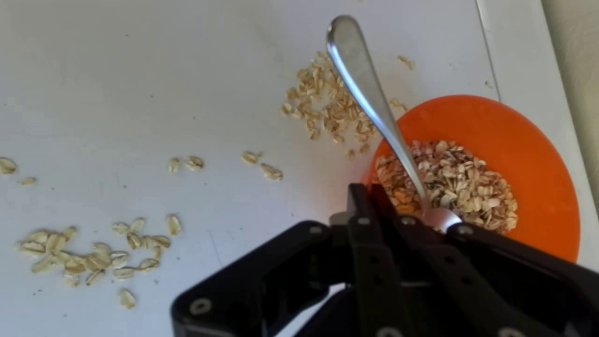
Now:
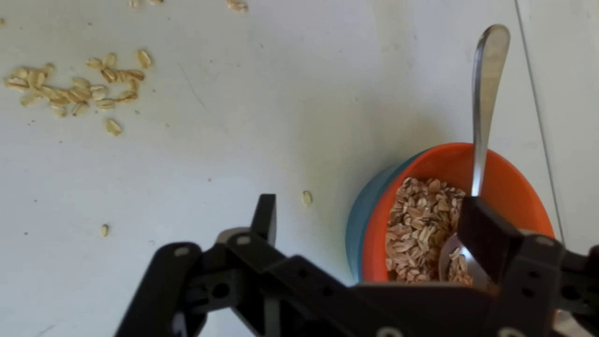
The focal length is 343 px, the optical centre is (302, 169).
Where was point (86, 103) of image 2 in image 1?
[103, 271]
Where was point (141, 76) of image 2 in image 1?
[167, 243]
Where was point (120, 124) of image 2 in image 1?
[135, 296]
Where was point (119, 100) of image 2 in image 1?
[139, 269]
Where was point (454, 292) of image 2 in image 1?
on the gripper
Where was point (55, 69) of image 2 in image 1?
[78, 233]
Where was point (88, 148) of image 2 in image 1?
[95, 323]
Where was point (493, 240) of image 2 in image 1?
on the gripper
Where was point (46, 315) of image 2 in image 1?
out of view
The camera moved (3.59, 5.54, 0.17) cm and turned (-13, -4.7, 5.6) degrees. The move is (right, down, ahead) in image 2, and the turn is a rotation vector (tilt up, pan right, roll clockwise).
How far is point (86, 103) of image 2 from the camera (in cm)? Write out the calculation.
Same point in image 1: (103, 271)
Lens distortion: small
With the camera's turn undone = (103, 271) rotated by (13, 4.7, -5.6) degrees = (153, 204)
Disparity in y = 204 − 103 = 101 px
Pixels from centre = 204 − 169 = 35 px
Depth = (focal length × move down − pixels from centre × move ahead) / disparity = (343 × 5.54 − 35 × 0.17) / 101 = (1900.22 − 5.95) / 101 = 1894.27 / 101 = 18.8 cm
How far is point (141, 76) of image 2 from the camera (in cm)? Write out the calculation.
Same point in image 1: (167, 243)
Lens distortion: small
With the camera's turn undone = (167, 243) rotated by (13, 4.7, -5.6) degrees = (205, 174)
Disparity in y = 174 − 76 = 98 px
Pixels from centre = 174 − 169 = 5 px
Depth = (focal length × move down − pixels from centre × move ahead) / disparity = (343 × 5.54 − 5 × 0.17) / 98 = (1900.22 − 0.85) / 98 = 1899.37 / 98 = 19.4 cm
